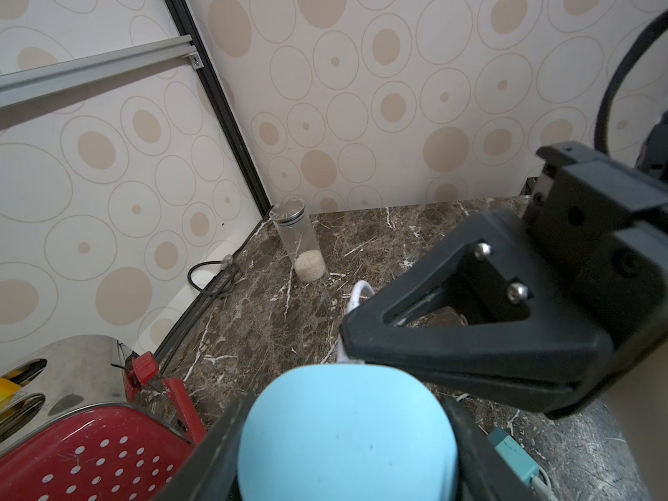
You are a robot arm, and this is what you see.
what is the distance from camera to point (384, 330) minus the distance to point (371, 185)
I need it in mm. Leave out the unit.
-675
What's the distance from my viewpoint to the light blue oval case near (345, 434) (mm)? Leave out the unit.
67
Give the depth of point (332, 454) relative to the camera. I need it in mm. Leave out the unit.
65
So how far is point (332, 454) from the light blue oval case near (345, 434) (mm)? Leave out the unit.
5
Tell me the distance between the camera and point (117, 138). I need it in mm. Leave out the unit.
535
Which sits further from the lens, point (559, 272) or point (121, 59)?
point (121, 59)
